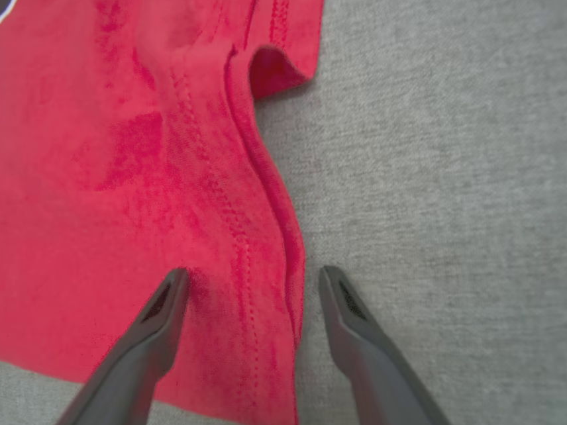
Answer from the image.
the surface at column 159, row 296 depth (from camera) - 0.084 m.
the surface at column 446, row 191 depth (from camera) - 0.086 m.
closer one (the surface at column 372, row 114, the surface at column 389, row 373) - The surface at column 389, row 373.
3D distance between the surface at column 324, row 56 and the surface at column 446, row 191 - 0.054 m.
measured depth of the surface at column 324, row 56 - 0.105 m.
